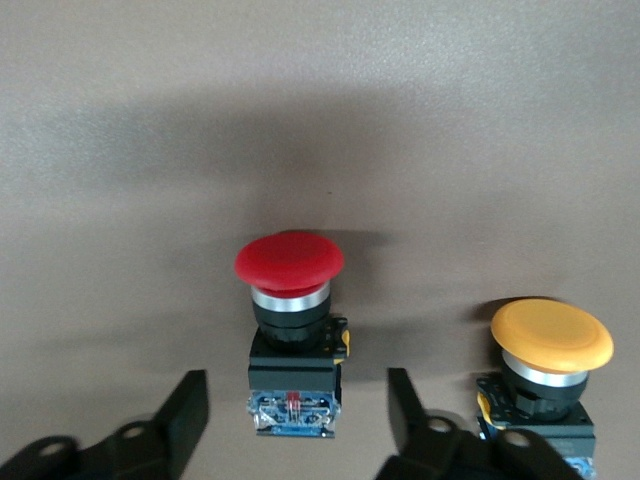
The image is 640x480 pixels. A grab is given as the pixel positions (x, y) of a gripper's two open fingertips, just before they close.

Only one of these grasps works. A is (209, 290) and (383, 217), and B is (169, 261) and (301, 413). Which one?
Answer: A

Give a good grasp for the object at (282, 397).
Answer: [[234, 326], [375, 329]]

